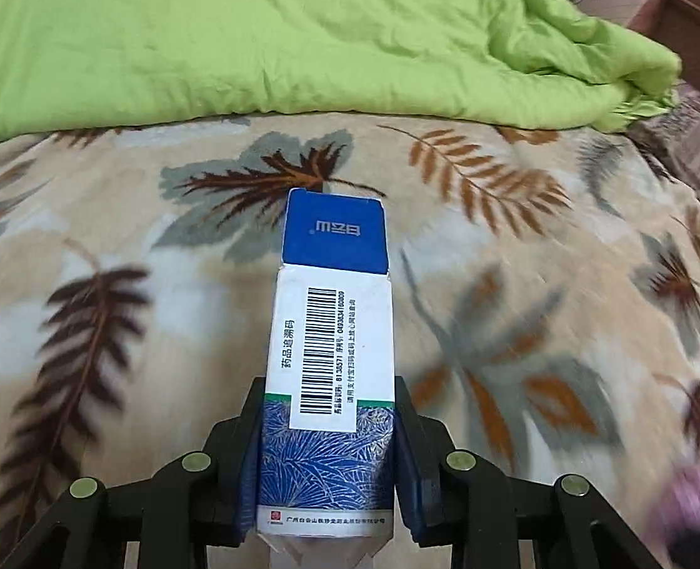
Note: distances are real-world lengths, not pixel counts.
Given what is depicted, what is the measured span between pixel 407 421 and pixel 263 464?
0.037 metres

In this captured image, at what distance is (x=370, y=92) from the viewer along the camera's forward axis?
0.324 meters

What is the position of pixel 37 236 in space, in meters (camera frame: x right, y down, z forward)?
(-0.184, -0.029, 0.172)

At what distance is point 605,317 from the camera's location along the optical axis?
0.205 meters

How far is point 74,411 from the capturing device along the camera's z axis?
0.130 m

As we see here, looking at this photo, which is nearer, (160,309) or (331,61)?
(160,309)

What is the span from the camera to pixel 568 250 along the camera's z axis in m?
0.236

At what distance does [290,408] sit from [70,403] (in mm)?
118

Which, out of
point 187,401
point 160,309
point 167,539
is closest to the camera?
point 167,539

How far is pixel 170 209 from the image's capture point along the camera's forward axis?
222 mm

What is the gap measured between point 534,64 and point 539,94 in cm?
8.2

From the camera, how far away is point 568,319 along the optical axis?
20.5cm

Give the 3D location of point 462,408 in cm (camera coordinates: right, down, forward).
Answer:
(5.2, 5.7, 16.6)

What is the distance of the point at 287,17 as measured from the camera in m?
0.315

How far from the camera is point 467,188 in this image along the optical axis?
283 millimetres

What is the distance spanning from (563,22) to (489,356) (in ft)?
1.718

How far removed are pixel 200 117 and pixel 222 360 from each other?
242mm

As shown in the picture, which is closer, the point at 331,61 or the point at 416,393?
the point at 416,393

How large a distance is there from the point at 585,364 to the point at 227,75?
33.7cm

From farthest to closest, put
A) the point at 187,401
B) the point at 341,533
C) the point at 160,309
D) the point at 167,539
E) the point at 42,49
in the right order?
the point at 42,49 > the point at 160,309 > the point at 187,401 > the point at 341,533 > the point at 167,539

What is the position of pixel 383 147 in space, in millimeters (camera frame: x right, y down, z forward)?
(28, -112, 301)

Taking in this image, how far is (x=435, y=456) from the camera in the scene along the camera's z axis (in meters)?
0.080
